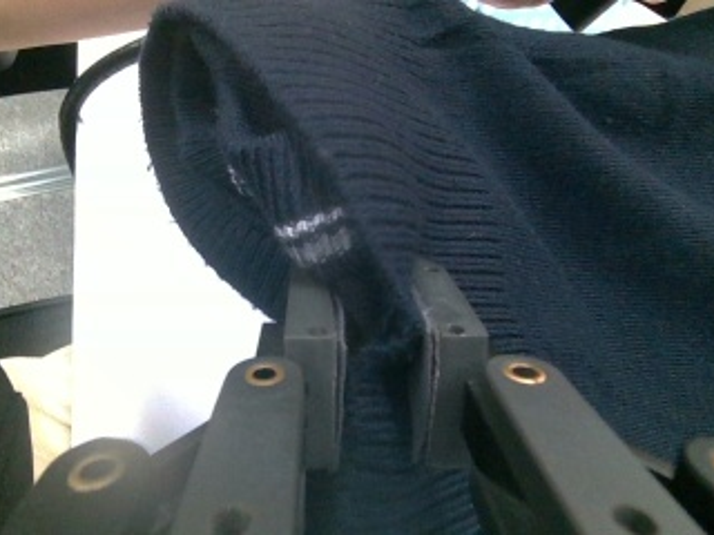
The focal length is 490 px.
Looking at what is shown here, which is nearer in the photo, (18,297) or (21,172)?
(18,297)

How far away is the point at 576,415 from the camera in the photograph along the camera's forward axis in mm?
64

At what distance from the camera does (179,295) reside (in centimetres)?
23.0

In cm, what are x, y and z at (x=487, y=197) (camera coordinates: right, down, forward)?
(3.3, -1.8, 12.8)

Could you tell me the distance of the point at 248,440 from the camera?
0.189 ft

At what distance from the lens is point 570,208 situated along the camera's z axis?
14.7cm

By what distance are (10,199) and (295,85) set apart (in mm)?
1362

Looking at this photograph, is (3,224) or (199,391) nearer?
(199,391)

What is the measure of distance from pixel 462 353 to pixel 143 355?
0.17m

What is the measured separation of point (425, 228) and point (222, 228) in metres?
0.05

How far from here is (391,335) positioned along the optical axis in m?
0.09

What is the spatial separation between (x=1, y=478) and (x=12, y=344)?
0.672 feet

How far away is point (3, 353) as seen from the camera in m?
0.38

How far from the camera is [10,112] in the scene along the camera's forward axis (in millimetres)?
1338

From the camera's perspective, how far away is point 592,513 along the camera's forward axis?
0.162ft

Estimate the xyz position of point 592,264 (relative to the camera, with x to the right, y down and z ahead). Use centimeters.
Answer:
(6.9, -0.1, 14.8)

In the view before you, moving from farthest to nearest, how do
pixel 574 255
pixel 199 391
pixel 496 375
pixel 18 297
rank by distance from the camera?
pixel 18 297, pixel 199 391, pixel 574 255, pixel 496 375

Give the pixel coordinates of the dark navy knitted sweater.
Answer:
(561,168)
